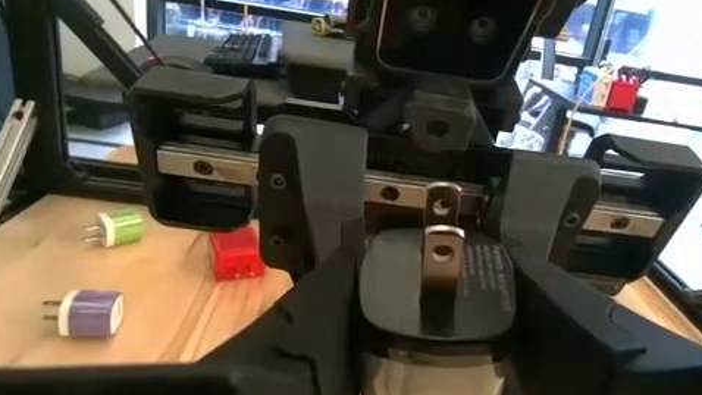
Query: Out of pixel (x=322, y=3) and the green plug @ (x=122, y=228), which is closer in?
(A) pixel (x=322, y=3)
(B) the green plug @ (x=122, y=228)
Result: B
Query: Who's closer to the camera, pixel (x=505, y=323) or the purple plug @ (x=87, y=313)?
(A) pixel (x=505, y=323)
(B) the purple plug @ (x=87, y=313)
Result: A
Query: i need the depth for pixel (x=547, y=187)
(A) 0.032m
(B) 0.134m
(C) 0.065m
(D) 0.016m
Result: B
Query: which one closer to camera, pixel (x=592, y=241) or pixel (x=218, y=6)?
(A) pixel (x=592, y=241)
(B) pixel (x=218, y=6)
Result: A
Query: Tell me which of pixel (x=88, y=326) and pixel (x=328, y=24) is more distant from the lens.
(A) pixel (x=88, y=326)
(B) pixel (x=328, y=24)
Result: B
Query: distance the purple plug @ (x=87, y=313) and the green plug @ (x=122, y=228)
(A) 0.141m
(B) 0.247m
Result: A
